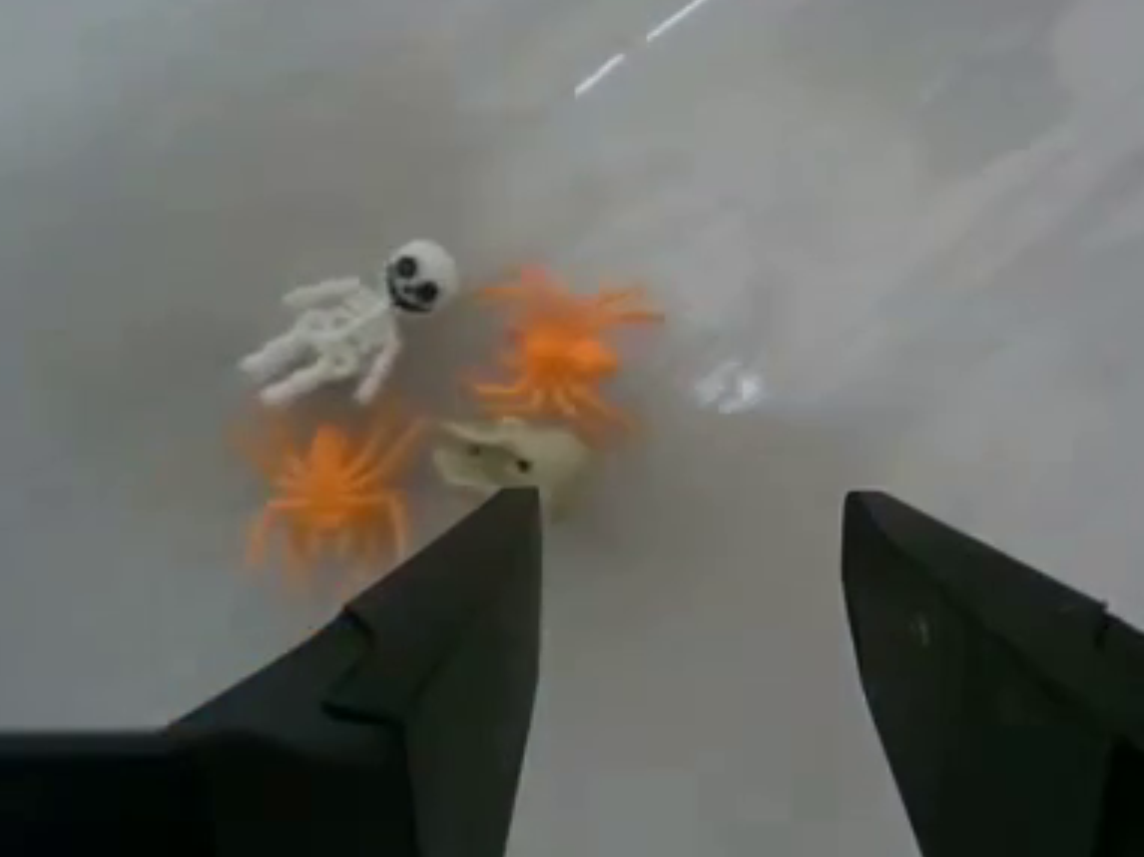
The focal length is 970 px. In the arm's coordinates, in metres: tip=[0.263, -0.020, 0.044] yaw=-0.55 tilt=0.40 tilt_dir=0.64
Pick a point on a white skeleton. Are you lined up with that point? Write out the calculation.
White skeleton: pixel (342, 334)
Going straight down, the gripper lands at: (621, 484)
Offset right in the picture ≈ -0.043 m
Offset up in the picture ≈ 0.024 m
Picture right, in the arm's axes = (cos(yaw), sin(yaw)) = (cos(-0.55), sin(-0.55)) = (0.853, -0.523)
Picture up, in the arm's axes = (-sin(yaw), cos(yaw)) = (0.523, 0.853)
Move = offset right × picture right + offset up × picture up = -0.043 × (0.853, -0.523) + 0.024 × (0.523, 0.853) = (-0.024, 0.043) m
Target = tip + move = (0.263, -0.020) + (-0.024, 0.043) = (0.239, 0.023) m
Distance to move = √((-0.024)² + 0.043²) = 0.049 m
Lined up (within 0.02 m)? 0.049 ≥ 0.02, so no
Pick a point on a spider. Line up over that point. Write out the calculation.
Spider: pixel (336, 501)
Going straight down, the gripper lands at: (621, 484)
Offset right in the picture ≈ -0.046 m
Offset up in the picture ≈ -0.002 m
Picture right, in the arm's axes = (cos(yaw), sin(yaw)) = (cos(-0.55), sin(-0.55)) = (0.853, -0.523)
Picture up, in the arm's axes = (-sin(yaw), cos(yaw)) = (0.523, 0.853)
Move = offset right × picture right + offset up × picture up = -0.046 × (0.853, -0.523) + (-0.002) × (0.523, 0.853) = (-0.040, 0.022) m
Target = tip + move = (0.263, -0.020) + (-0.040, 0.022) = (0.223, 0.002) m
Distance to move = √((-0.040)² + 0.022²) = 0.046 m
Lined up before moving (within 0.02 m)? 0.046 ≥ 0.02, so no
